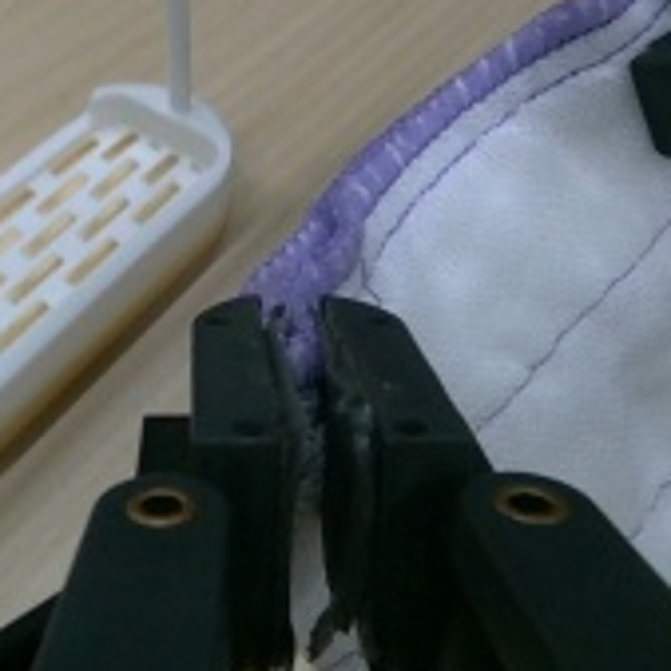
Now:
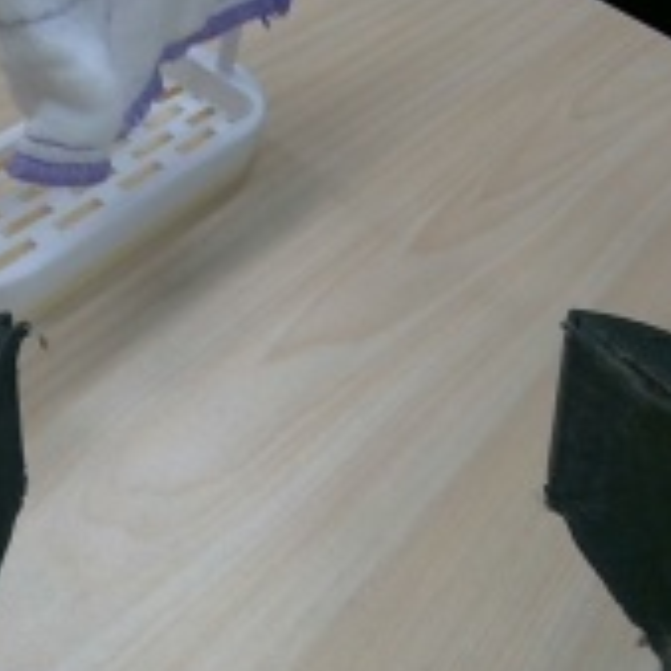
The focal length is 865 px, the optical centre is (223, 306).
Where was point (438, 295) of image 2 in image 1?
hidden
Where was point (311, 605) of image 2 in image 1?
out of view
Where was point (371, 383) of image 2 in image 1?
hidden
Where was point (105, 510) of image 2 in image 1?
out of view
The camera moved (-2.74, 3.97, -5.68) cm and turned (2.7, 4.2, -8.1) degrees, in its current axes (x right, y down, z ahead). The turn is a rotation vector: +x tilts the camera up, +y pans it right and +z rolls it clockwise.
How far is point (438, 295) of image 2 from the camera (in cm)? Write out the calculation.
Same point in image 1: hidden, so can't triangulate
Estimated depth ≈ 32.4 cm
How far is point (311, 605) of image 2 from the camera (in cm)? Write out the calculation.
Same point in image 1: out of view, so can't triangulate
Estimated depth ≈ 23.6 cm
